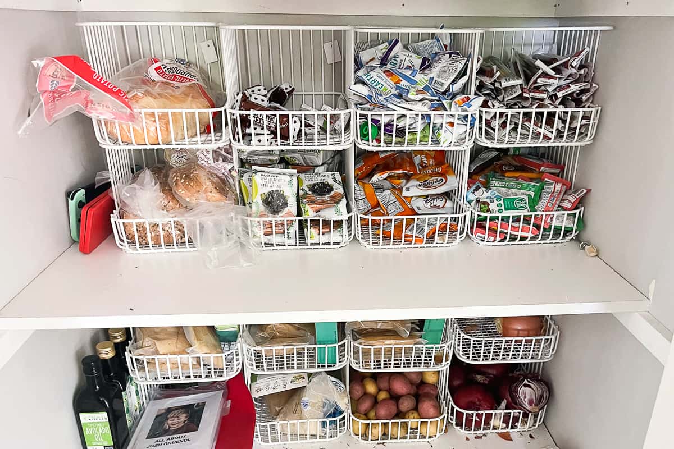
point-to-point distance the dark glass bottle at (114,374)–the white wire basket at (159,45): 2.4 ft
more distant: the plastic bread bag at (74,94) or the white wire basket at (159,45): The white wire basket
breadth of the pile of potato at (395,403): 0.7 ft
